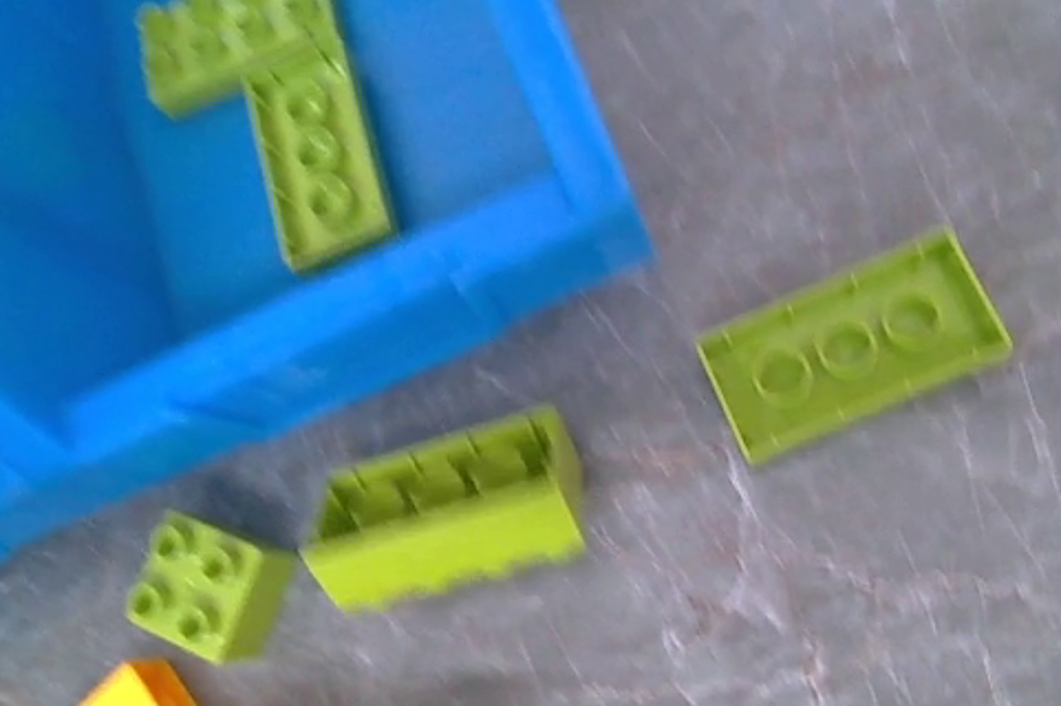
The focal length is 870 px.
<question>If this photo were flipped vertically, which side would the lime-green plastic oblong brick located at (x=210, y=592) be on, right or left?
A) left
B) right</question>
<answer>A</answer>
<question>If this image loads line by line from the top down, which of the long green brick located at (x=303, y=98) or the lime-green plastic oblong brick located at (x=210, y=592) appears on screen first?
A) the lime-green plastic oblong brick
B) the long green brick</question>
<answer>B</answer>
<question>Going from the top of the image toward the bottom, which do you get to later: the long green brick located at (x=303, y=98) or the lime-green plastic oblong brick located at (x=210, y=592)?
A) the lime-green plastic oblong brick
B) the long green brick</question>
<answer>A</answer>
<question>Suppose the right side of the image were blacked out. Would the lime-green plastic oblong brick located at (x=210, y=592) be hidden?
A) yes
B) no</question>
<answer>B</answer>
